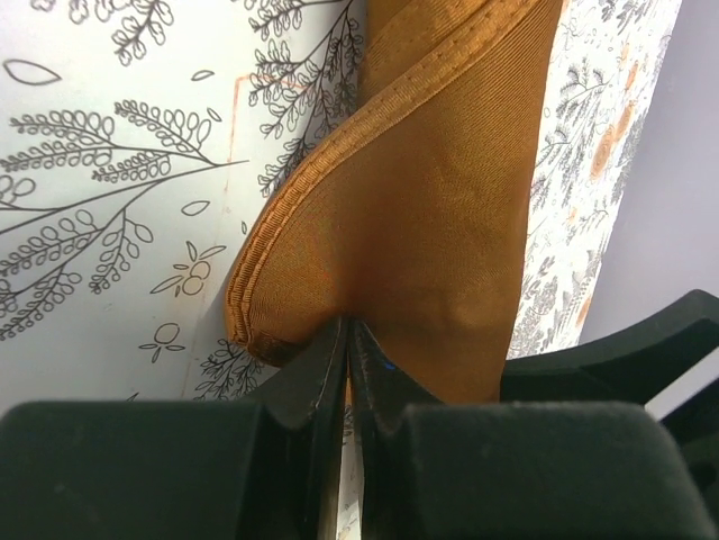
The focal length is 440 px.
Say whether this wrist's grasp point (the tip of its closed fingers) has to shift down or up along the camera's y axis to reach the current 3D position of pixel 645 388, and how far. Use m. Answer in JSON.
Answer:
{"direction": "down", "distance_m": 0.021}

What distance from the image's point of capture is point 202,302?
10.8cm

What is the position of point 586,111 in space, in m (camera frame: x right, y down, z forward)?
(0.145, -0.100, 0.268)

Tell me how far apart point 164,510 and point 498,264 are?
0.418 ft

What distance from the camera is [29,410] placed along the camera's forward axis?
0.033 metres

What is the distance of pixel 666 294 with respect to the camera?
49.3 centimetres

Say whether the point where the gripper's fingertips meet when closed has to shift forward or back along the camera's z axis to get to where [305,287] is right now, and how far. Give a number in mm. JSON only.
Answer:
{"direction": "back", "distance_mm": 24}

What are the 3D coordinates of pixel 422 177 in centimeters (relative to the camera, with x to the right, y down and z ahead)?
(2.1, -2.7, 12.5)

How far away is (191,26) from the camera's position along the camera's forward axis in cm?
8.3

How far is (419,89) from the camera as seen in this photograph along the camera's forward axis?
0.112 meters

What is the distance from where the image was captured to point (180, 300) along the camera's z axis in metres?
0.103

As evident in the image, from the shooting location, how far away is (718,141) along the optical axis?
0.396 metres

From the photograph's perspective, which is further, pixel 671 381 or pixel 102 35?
pixel 671 381

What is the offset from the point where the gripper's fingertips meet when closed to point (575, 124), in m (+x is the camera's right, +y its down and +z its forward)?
(0.135, -0.107, 0.111)

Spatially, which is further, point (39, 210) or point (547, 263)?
point (547, 263)

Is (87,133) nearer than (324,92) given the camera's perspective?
Yes

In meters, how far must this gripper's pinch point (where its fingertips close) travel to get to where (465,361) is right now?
0.046

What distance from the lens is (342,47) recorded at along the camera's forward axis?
11.1 centimetres

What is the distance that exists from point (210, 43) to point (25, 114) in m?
0.036

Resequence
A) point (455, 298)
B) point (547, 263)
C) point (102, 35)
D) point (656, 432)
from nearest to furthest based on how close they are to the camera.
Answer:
point (656, 432), point (102, 35), point (455, 298), point (547, 263)

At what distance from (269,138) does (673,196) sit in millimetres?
480

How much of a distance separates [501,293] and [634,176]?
401 millimetres

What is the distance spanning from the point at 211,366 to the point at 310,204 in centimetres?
5.1

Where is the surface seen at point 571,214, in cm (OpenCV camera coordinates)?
(16.2, -4.4, 32.1)

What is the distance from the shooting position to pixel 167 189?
3.59 inches

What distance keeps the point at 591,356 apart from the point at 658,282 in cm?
41.9

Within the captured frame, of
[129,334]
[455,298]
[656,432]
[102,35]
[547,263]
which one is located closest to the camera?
[656,432]
